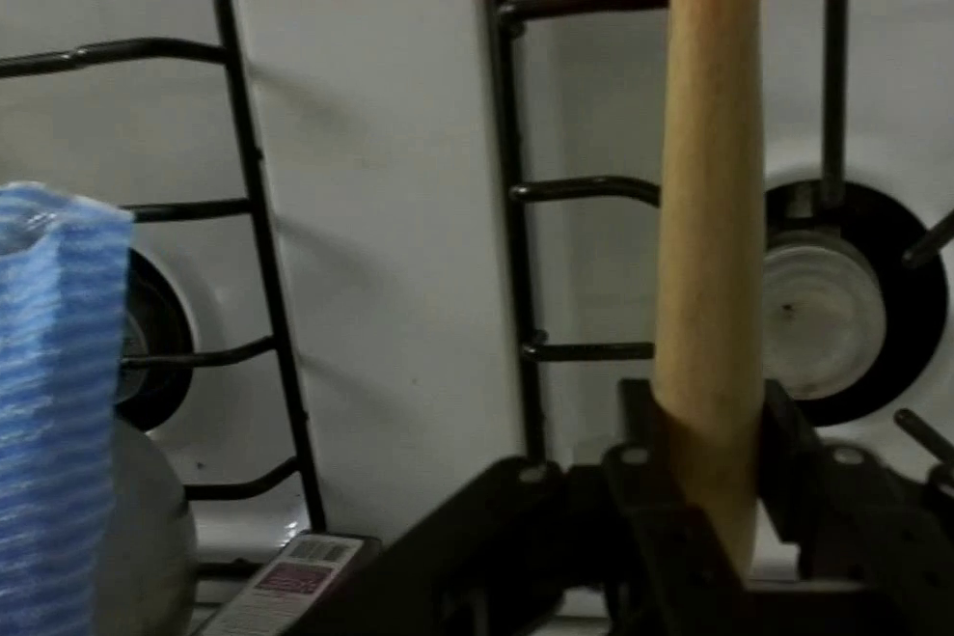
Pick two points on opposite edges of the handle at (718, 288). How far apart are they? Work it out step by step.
Real span ≈ 2.2 cm
Edge pixels: (656, 288), (761, 289)
Span in pixels = √((761 − 656)² + (289 − 288)²) = 105 px
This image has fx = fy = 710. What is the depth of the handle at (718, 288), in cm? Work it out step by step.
Depth = focal length × real span ÷ span in pixels = 710 × 2.2 ÷ 105 = 14.9 cm
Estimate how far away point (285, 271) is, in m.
0.296
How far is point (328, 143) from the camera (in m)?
0.278
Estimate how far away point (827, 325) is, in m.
0.272
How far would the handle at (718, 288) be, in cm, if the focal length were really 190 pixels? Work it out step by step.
Depth = focal length × real span ÷ span in pixels = 190 × 2.2 ÷ 105 = 4.0 cm
